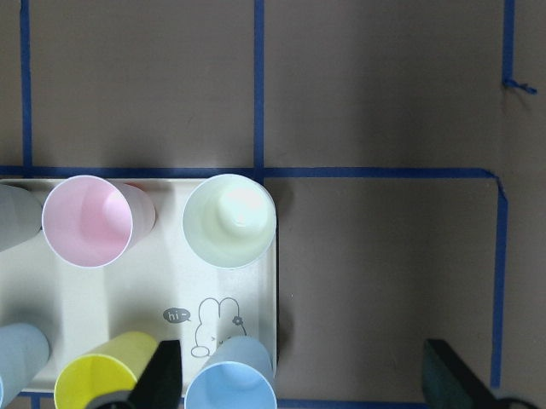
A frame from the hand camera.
Seen from the camera, the pale green cup at 229,220 lies at a depth of 40.1 cm.
The segment joining the blue cup at 230,383 and the pale green cup at 229,220 has a length of 16.9 cm.
Pixel 258,262 sits 40.3 cm from the camera.
